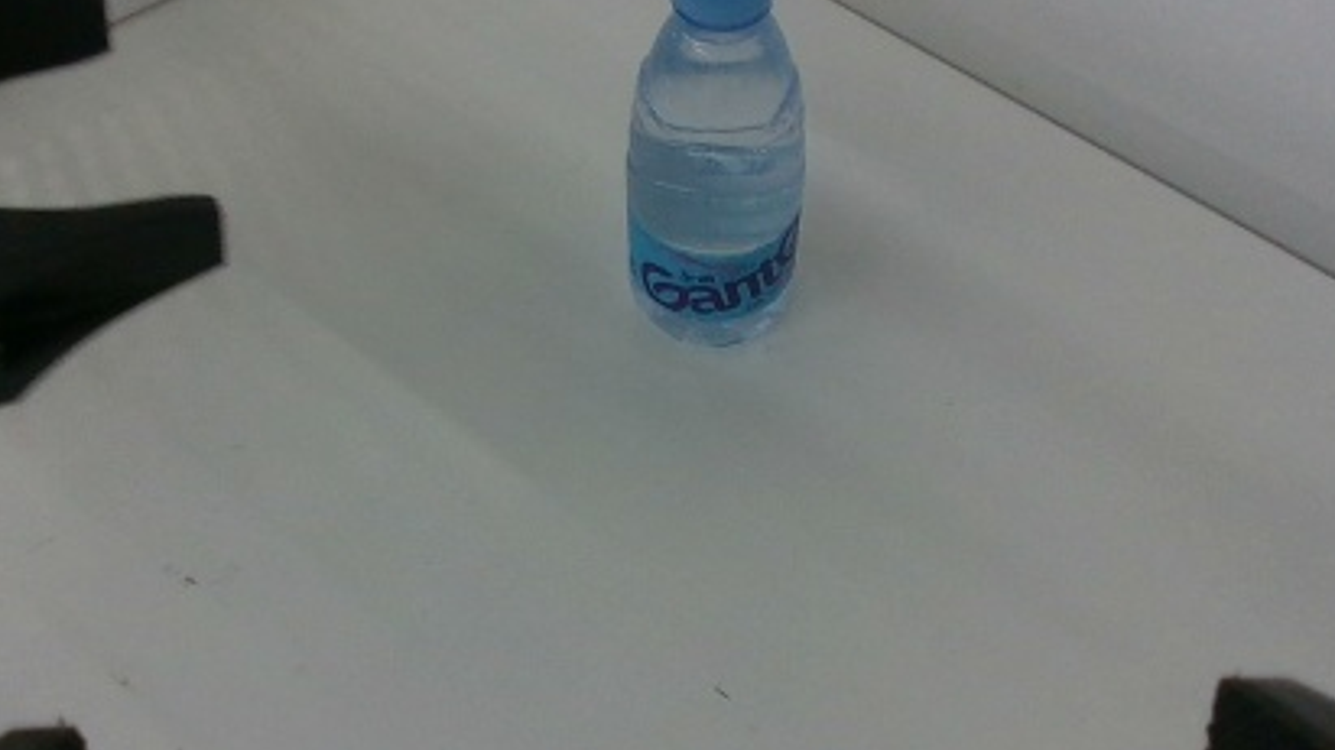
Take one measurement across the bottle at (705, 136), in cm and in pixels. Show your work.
Actual size ≈ 6.1 cm
Edge pixels: (631, 136), (803, 136)
Size in pixels = 803 − 631 = 172 px
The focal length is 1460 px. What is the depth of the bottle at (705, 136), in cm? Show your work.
Depth = focal length × actual size / size in pixels = 1460 × 6.1 / 172 = 51.8 cm
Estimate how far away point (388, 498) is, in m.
0.54
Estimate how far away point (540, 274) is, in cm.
59.5
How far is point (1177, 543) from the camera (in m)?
0.53
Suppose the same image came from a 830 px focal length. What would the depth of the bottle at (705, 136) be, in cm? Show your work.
Depth = focal length × actual size / size in pixels = 830 × 6.1 / 172 = 29.4 cm
